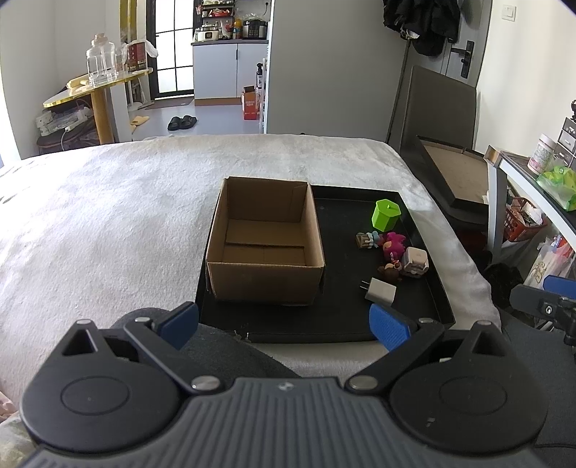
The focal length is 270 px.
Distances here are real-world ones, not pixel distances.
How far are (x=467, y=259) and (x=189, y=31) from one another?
11.618 feet

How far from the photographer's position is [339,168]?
0.761m

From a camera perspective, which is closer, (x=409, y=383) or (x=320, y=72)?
(x=409, y=383)

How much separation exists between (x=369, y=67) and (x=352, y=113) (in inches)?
14.74

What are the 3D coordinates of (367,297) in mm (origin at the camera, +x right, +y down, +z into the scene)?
(129, 103, 417)

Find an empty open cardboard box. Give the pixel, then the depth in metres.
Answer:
[267, 247], 0.478 metres

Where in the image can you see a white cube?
(415, 261)

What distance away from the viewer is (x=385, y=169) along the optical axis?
76.6 cm

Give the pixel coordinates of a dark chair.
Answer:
[444, 117]

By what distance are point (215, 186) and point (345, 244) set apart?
348 mm

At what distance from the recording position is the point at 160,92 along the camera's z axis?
2915 millimetres

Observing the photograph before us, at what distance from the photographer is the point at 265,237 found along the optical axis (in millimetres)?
494

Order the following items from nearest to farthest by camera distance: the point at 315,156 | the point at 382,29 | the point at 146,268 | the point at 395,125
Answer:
the point at 146,268 → the point at 315,156 → the point at 382,29 → the point at 395,125

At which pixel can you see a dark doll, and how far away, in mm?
[390, 270], 440 mm

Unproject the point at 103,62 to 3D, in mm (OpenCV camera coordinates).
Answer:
(-707, -670, 695)

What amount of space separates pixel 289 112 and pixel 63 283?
1.714 metres

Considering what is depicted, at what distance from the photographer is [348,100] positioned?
1697mm

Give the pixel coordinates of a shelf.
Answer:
[534, 179]

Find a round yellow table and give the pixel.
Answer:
[93, 92]

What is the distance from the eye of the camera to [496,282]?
0.696m

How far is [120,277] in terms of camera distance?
16.19 inches

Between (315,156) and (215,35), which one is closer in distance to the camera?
(315,156)

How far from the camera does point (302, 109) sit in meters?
1.726
